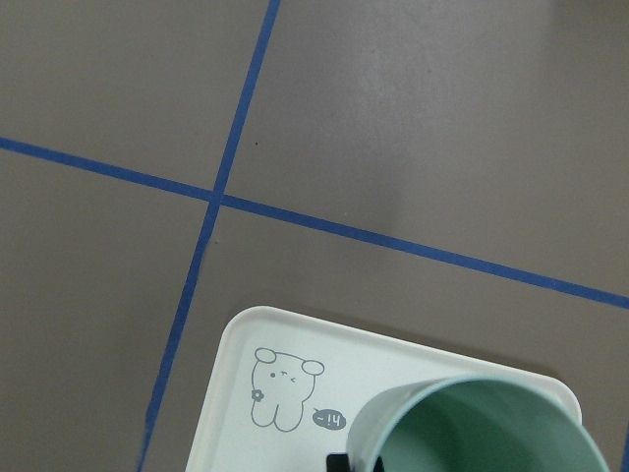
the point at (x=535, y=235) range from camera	40.8 cm
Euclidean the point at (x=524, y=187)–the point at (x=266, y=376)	28.4 cm
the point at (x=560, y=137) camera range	41.8 cm
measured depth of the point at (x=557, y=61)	42.5 cm
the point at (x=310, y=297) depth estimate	39.6 cm
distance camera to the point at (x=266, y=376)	38.4 cm
